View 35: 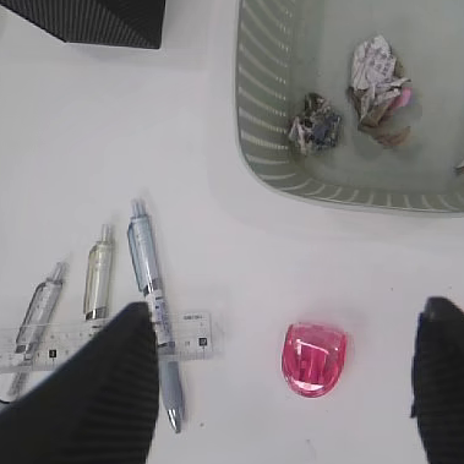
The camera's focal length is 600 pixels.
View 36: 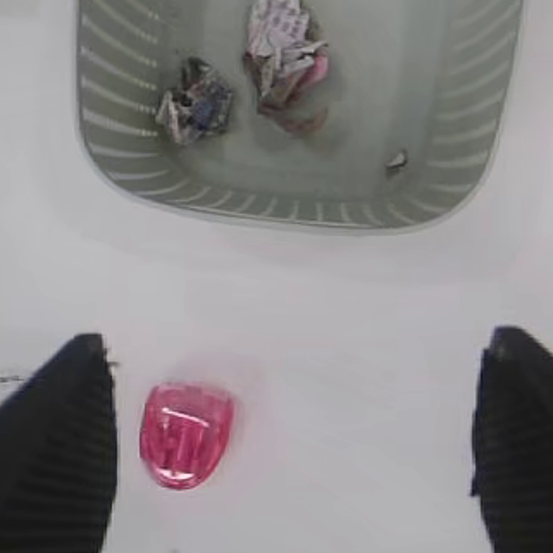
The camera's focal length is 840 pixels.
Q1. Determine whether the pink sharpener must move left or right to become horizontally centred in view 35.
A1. left

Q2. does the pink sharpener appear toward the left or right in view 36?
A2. left

